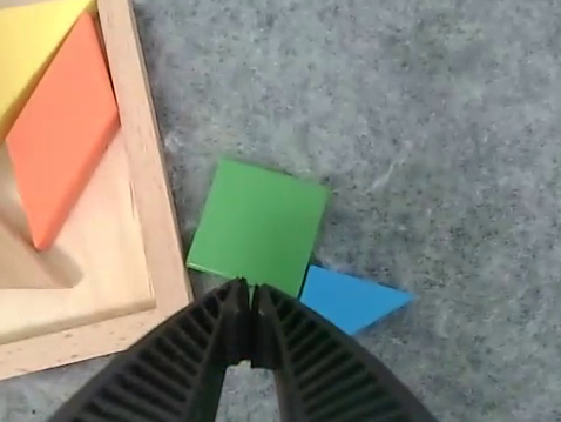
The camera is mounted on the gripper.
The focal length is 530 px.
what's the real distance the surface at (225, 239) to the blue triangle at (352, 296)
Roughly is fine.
4 centimeters

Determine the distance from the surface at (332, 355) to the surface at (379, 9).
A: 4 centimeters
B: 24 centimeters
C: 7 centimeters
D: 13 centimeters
D

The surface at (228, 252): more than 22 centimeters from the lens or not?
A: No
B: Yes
A

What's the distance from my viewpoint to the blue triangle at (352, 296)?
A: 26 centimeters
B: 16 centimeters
B

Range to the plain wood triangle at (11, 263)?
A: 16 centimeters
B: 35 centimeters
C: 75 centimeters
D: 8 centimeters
A

